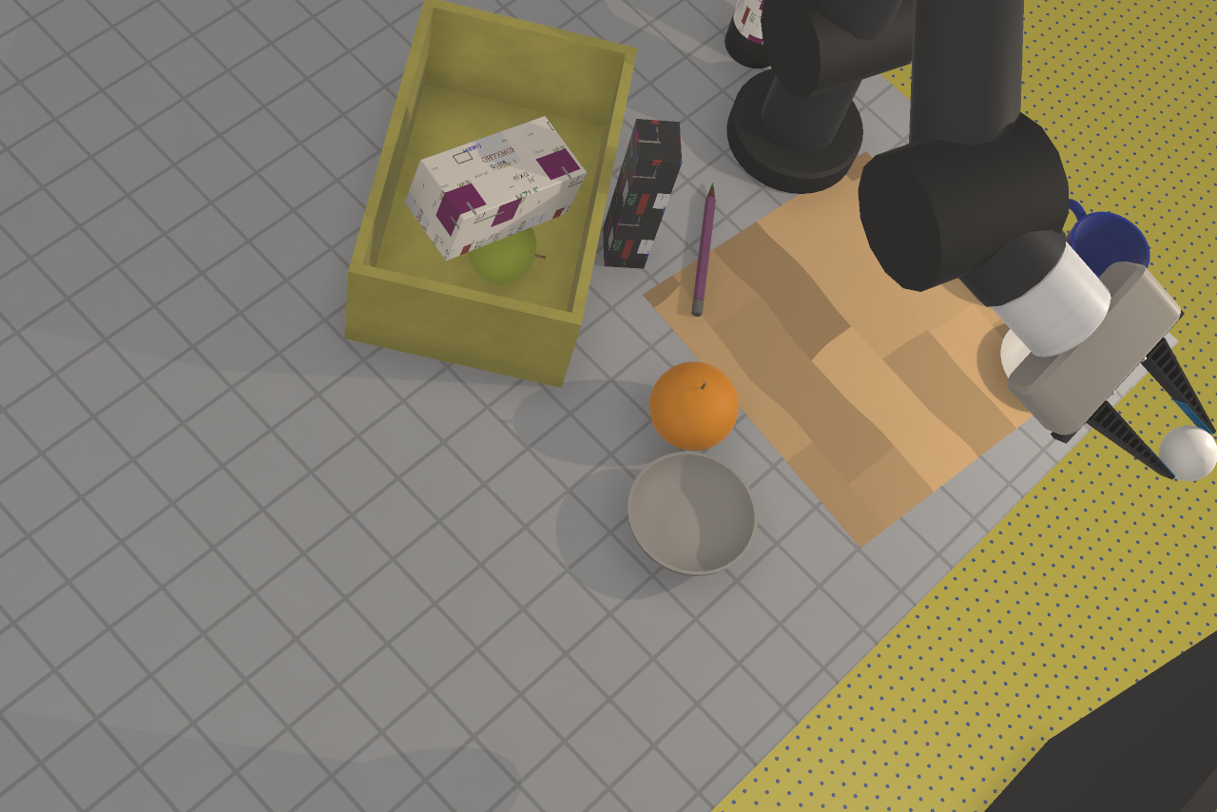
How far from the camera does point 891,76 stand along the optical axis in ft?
9.279

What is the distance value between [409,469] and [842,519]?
39.0 centimetres

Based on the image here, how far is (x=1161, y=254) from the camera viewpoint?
2.760 m

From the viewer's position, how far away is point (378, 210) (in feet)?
4.802

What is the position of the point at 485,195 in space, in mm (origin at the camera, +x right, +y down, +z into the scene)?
(-105, -180, 1449)

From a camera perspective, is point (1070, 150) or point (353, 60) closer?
point (353, 60)

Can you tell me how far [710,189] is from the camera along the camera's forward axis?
1650 mm

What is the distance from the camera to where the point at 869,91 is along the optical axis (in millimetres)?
1744

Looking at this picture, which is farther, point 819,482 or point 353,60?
point 353,60

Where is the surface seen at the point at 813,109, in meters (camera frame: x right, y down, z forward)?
(0.192, -0.278, 1.592)

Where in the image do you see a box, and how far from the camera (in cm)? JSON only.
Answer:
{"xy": [642, 192], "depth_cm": 148.7}

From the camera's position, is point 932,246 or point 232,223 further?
point 232,223

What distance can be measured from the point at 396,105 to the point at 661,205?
250 mm

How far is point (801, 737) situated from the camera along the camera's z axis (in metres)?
2.306

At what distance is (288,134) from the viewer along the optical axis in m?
1.607

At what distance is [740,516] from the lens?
1.497 meters

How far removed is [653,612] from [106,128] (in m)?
0.677

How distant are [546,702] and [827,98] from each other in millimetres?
611
